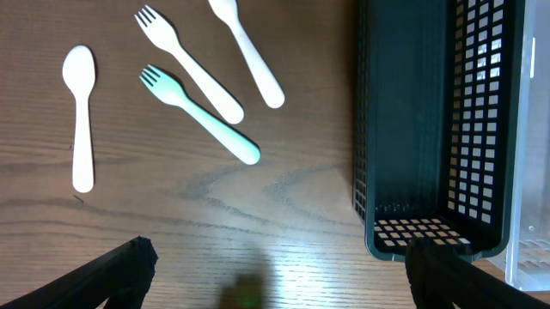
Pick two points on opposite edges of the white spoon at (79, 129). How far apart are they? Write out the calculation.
Physical size ~ 16.0 cm
Edge pixels: (79, 45), (79, 191)
Size in pixels = 191 - 45 = 146 px
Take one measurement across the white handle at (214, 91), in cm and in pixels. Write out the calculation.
Physical size ~ 10.3 cm
Edge pixels: (176, 50), (240, 120)
Size in pixels = sqrt((240 - 176)**2 + (120 - 50)**2) = 95 px
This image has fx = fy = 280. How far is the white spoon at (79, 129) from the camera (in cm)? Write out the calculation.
Distance = focal length * physical size / size in pixels = 280 * 16.0 / 146 = 30.7 cm
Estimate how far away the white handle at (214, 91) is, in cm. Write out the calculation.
Distance = focal length * physical size / size in pixels = 280 * 10.3 / 95 = 30.4 cm
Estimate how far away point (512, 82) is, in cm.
23.1
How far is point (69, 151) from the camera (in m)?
0.309
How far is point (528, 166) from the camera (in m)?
0.327
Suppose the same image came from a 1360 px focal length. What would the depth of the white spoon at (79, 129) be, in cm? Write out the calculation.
Distance = focal length * physical size / size in pixels = 1360 * 16.0 / 146 = 149.0 cm
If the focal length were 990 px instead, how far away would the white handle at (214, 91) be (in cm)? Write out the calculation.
Distance = focal length * physical size / size in pixels = 990 * 10.3 / 95 = 107.3 cm
